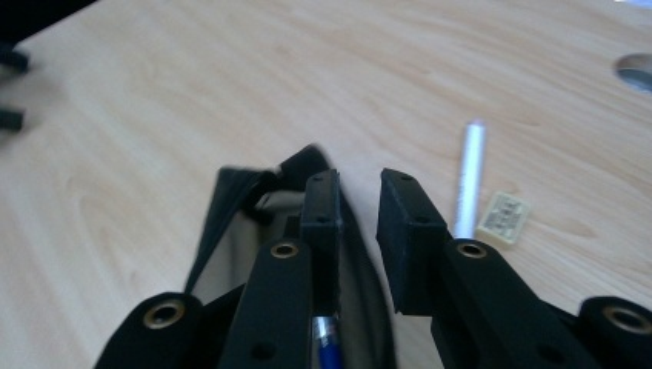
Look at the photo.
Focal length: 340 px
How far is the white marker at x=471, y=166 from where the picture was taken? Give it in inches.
9.2 in
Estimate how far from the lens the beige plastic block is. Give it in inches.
8.1 in
